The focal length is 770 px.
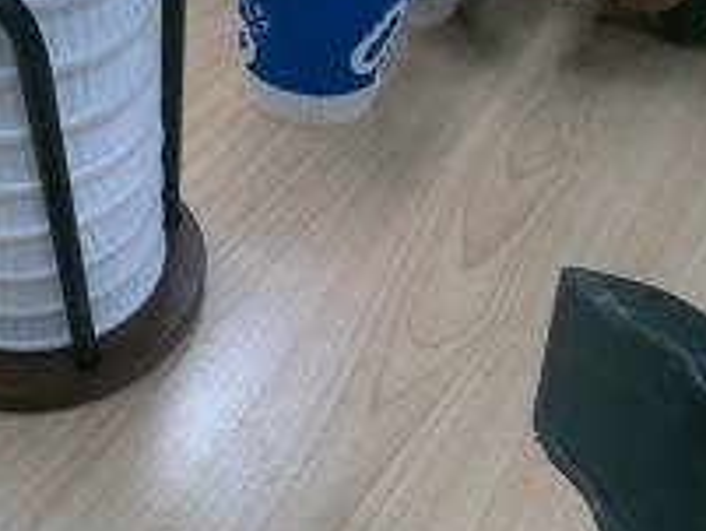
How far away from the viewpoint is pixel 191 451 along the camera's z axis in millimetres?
211

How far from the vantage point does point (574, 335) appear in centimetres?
10.2

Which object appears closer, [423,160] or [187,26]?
[423,160]

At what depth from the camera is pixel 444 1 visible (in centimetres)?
38.8

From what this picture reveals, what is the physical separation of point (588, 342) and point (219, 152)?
0.753 ft

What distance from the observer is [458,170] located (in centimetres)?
32.1

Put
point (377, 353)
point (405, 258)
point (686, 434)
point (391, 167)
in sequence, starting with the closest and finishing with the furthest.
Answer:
point (686, 434) < point (377, 353) < point (405, 258) < point (391, 167)

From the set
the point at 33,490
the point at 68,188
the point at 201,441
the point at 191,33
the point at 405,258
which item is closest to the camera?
the point at 68,188

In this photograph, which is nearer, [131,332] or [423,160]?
[131,332]

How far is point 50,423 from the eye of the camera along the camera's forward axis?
208 mm

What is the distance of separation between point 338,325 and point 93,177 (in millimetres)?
103

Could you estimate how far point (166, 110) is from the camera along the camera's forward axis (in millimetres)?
224

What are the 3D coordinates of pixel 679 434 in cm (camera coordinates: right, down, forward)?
(3.3, 1.7, 8.5)

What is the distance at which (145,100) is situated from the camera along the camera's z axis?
0.629 feet

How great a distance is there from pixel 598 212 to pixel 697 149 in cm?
6.9

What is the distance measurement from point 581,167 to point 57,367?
225 millimetres

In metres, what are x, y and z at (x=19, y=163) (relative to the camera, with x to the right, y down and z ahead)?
(-0.076, -0.024, 0.165)

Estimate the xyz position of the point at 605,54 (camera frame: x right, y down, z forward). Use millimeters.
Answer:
(117, -100, 401)

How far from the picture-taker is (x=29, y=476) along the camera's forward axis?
0.641 feet

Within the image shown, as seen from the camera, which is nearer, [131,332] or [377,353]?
[131,332]

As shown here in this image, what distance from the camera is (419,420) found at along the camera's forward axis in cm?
23.3

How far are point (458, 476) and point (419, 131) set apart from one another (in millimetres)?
161
